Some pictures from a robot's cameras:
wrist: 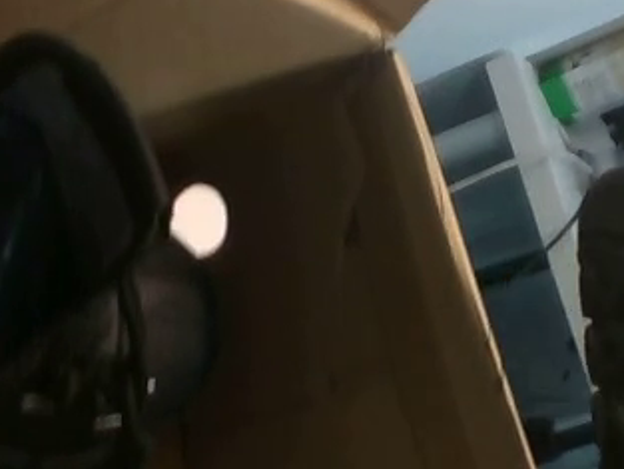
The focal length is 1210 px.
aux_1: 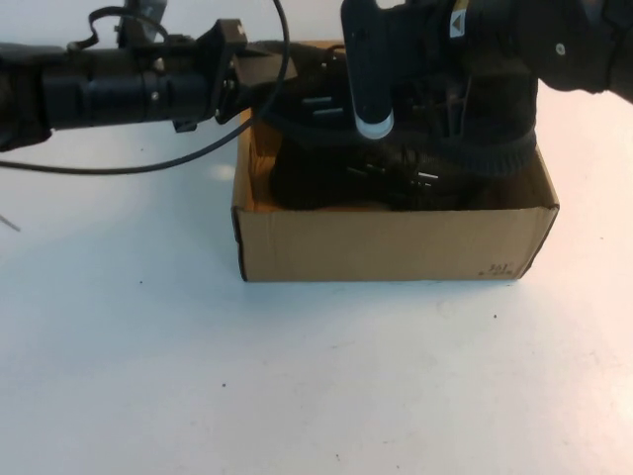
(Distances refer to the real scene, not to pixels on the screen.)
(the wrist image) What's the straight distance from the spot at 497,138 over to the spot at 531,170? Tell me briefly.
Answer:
0.06 metres
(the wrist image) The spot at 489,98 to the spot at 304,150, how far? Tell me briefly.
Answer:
Around 0.95 metres, point to point.
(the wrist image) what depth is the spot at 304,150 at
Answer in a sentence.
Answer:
I'd say 0.38 metres.
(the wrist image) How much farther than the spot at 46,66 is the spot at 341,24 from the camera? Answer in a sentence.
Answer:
Depth difference is 0.10 metres.
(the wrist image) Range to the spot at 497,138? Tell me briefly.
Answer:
About 1.27 metres from the camera.
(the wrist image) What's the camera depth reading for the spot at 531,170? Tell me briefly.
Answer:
Roughly 1.23 metres from the viewpoint.
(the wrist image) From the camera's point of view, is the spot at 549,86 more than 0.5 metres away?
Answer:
yes
